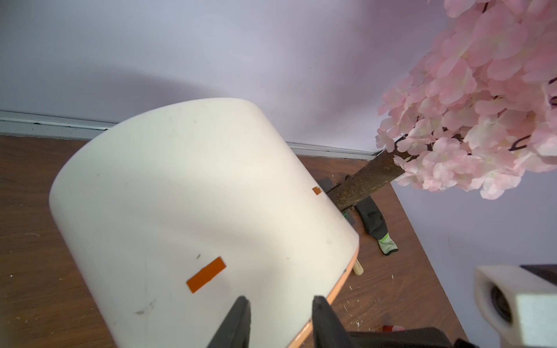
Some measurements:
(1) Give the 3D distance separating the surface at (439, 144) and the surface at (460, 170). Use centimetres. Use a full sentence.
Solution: The surface at (439, 144) and the surface at (460, 170) are 3.6 cm apart.
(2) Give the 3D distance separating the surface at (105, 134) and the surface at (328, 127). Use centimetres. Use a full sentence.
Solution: The surface at (105, 134) and the surface at (328, 127) are 49.4 cm apart.
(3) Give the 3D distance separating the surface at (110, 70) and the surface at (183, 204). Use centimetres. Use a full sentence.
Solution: The surface at (110, 70) and the surface at (183, 204) are 29.0 cm apart.
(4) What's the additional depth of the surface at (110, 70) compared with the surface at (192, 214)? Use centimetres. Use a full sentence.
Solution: Subtracting the depth of the surface at (192, 214) from that of the surface at (110, 70) gives 15.6 cm.
